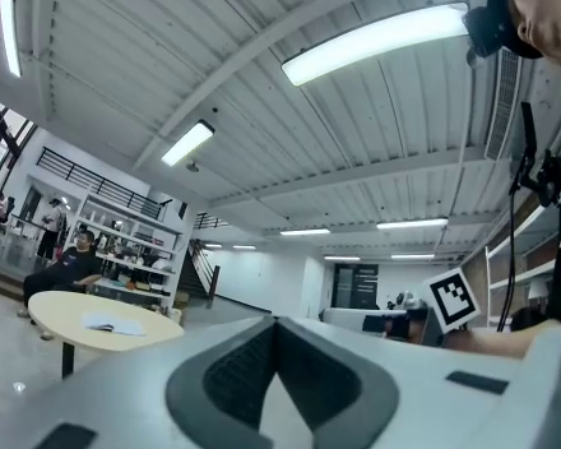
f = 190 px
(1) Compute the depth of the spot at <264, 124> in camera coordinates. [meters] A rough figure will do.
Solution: 2.02 m
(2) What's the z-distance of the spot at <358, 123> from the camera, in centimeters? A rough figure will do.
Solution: 177 cm
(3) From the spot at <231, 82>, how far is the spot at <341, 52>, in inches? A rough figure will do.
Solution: 43 in
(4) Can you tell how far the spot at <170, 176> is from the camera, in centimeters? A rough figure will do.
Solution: 355 cm
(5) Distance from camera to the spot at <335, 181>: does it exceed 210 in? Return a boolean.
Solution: False
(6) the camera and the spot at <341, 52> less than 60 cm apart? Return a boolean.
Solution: False
